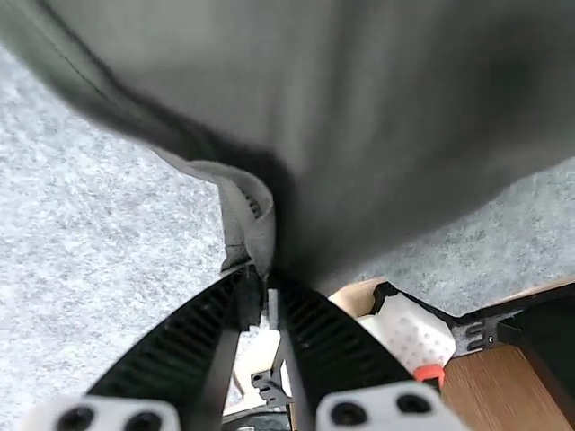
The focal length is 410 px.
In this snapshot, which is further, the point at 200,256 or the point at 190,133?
the point at 200,256

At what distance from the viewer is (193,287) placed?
22.4 cm

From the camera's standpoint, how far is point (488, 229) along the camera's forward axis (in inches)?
8.62

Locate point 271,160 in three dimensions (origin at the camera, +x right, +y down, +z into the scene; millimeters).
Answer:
(-3, -21, 171)

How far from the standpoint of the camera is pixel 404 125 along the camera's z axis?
0.566 feet

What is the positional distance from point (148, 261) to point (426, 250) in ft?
0.487

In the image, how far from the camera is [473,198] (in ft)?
0.647

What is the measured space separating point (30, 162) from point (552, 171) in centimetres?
24.1

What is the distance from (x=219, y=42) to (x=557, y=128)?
0.147 meters

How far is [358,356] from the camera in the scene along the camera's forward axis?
9.0cm

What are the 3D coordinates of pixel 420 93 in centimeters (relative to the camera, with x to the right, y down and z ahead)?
(5.8, -4.8, 16.6)

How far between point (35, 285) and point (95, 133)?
3.87 inches

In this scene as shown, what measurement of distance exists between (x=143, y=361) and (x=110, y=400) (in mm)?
13

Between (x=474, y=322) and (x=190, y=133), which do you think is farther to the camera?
(x=474, y=322)

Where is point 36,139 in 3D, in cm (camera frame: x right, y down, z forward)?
(-10.0, -3.0, 16.9)

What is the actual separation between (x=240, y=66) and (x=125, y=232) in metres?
0.100

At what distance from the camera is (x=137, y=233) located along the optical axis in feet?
0.659

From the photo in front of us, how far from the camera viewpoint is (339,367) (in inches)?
3.42

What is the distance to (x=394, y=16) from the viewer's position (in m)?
0.148

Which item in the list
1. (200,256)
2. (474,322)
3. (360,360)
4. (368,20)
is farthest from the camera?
(474,322)

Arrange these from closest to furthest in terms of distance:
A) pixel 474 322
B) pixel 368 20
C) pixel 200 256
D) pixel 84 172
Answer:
pixel 368 20, pixel 84 172, pixel 200 256, pixel 474 322

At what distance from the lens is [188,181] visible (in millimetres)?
186

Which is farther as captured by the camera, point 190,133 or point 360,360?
point 190,133
